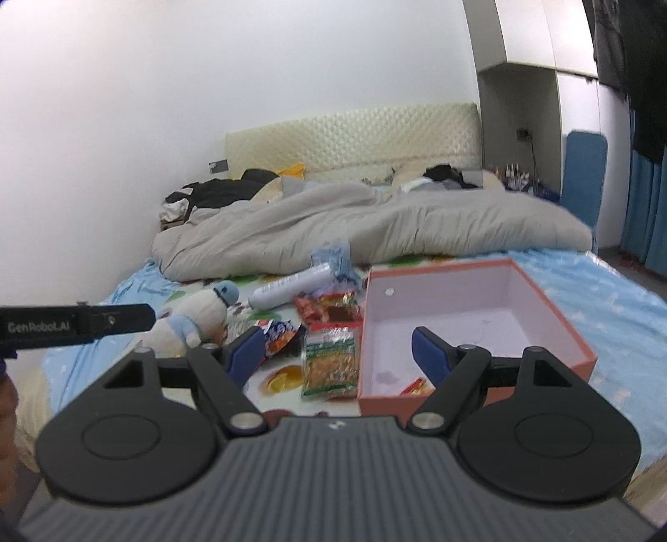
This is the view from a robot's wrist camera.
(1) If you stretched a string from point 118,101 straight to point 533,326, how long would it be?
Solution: 232.9 centimetres
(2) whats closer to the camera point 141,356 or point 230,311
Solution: Point 141,356
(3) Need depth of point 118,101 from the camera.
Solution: 143.5 centimetres
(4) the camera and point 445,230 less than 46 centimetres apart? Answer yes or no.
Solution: No
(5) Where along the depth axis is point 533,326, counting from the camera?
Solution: 47.1 centimetres
